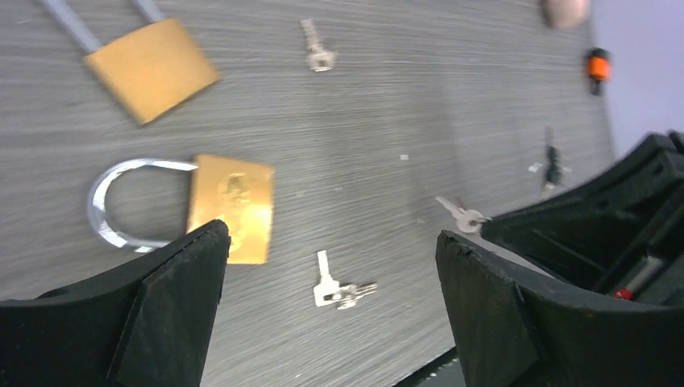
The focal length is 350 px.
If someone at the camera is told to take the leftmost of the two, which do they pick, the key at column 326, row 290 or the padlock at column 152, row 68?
the padlock
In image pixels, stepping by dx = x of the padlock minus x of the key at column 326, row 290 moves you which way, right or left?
left
